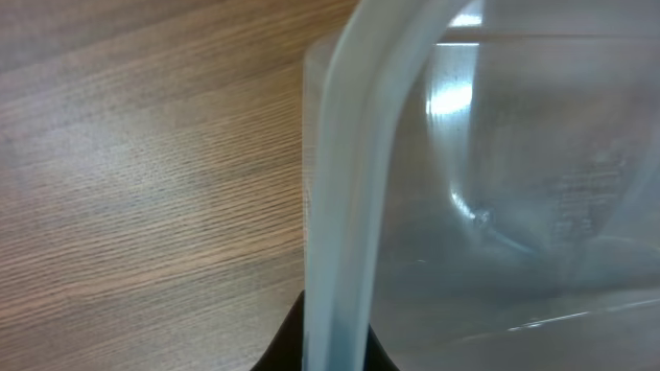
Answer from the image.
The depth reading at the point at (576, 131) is 20 centimeters.
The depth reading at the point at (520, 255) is 21 centimeters.
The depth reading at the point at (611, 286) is 22 centimeters.
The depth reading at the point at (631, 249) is 22 centimeters.
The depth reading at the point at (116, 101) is 19 centimeters.
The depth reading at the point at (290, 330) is 7 centimeters.
